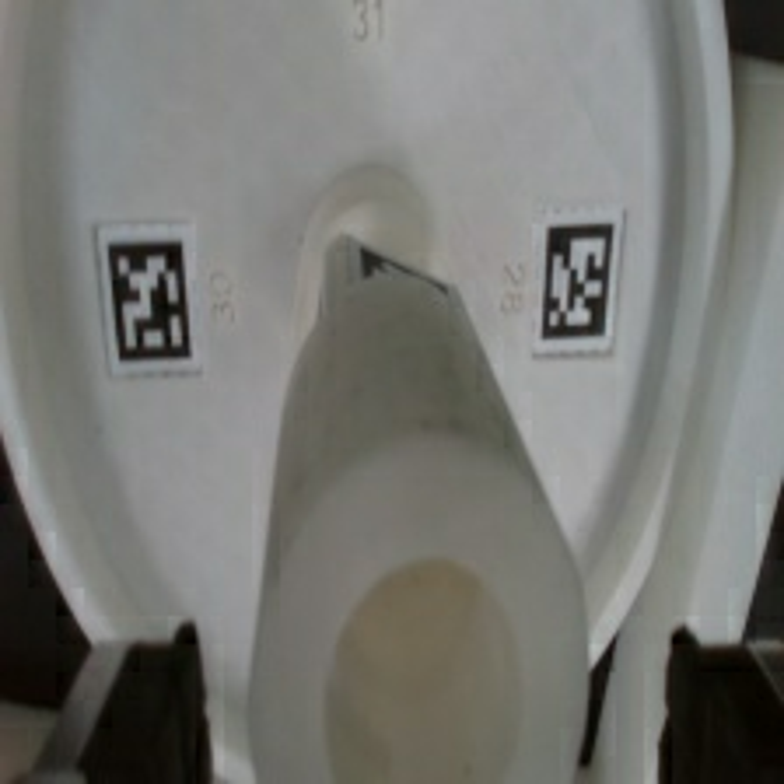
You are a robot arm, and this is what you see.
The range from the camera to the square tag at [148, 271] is 15.5 centimeters.
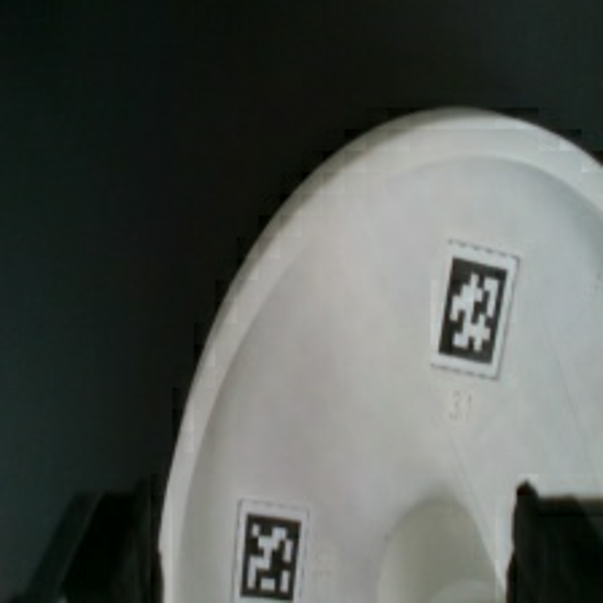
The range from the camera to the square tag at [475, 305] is 14.5 centimeters.
